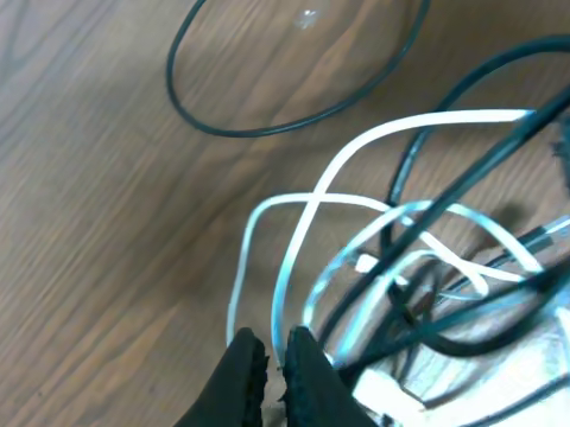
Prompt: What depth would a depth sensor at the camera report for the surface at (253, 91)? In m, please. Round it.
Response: approx. 0.27 meters

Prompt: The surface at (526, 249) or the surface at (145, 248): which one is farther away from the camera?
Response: the surface at (145, 248)

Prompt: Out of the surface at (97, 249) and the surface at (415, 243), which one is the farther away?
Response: the surface at (97, 249)

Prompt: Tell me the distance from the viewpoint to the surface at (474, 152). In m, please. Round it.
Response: approx. 0.24 meters

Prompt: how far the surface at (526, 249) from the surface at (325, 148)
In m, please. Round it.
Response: approx. 0.13 meters

